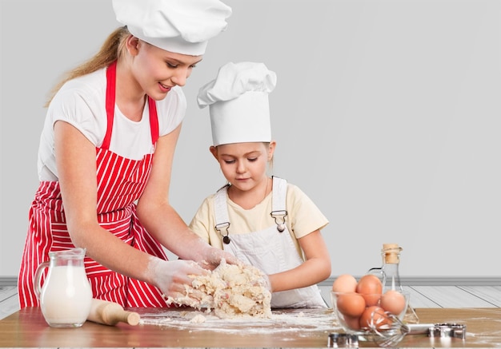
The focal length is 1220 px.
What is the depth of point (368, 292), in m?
2.208
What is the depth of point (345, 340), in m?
2.154
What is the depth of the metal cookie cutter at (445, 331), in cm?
224.1
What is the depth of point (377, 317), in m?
2.154
